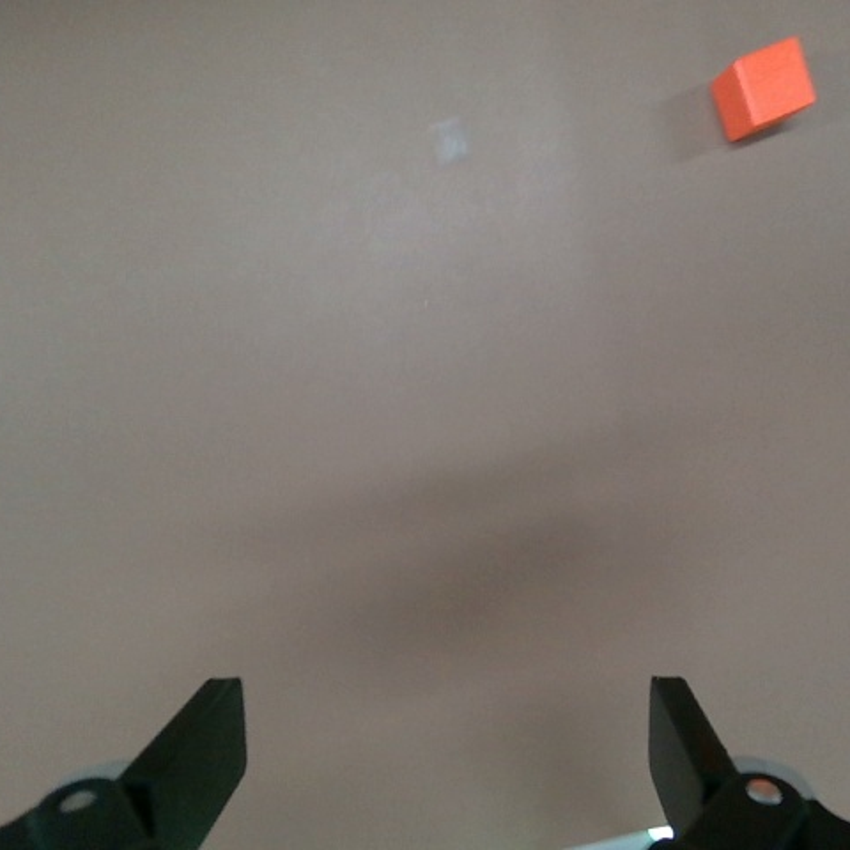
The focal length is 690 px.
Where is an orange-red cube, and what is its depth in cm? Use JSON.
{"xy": [764, 87], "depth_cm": 50.1}
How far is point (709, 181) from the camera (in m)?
0.56
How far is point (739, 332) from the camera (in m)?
0.58
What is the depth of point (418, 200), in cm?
54.1
